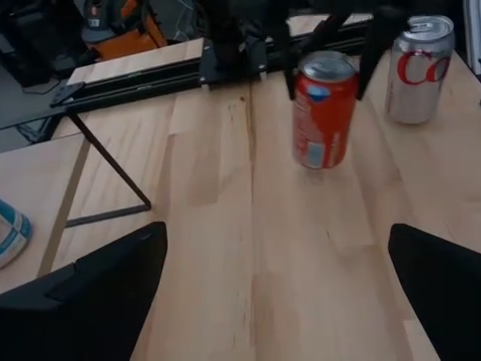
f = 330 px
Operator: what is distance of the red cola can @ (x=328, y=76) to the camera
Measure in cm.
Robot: 30.4 cm
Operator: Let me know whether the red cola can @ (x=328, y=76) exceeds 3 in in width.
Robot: no
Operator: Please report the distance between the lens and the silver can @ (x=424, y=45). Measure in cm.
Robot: 34.7 cm
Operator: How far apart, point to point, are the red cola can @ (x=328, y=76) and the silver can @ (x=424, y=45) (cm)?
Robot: 13.2 cm
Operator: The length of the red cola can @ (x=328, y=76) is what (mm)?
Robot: 126 mm
